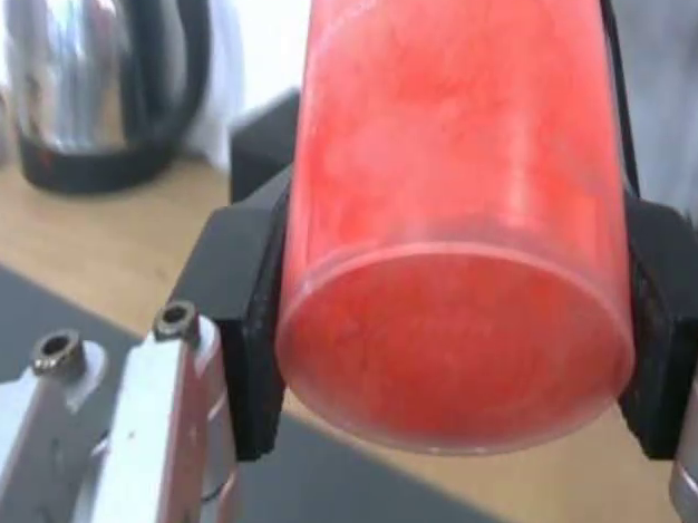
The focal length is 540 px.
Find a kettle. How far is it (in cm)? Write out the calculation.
Location: (99, 124)
Opposite edges: (6, 29), (209, 23)
Size in the image = sqrt((209 - 6)^2 + (29 - 23)^2) = 203 px
Real size ≈ 18.8 cm
Depth = focal length * real size / size in the image = 540 * 18.8 / 203 = 50.0 cm
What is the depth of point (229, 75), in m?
0.598
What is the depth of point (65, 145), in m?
0.530
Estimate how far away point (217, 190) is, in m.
0.618
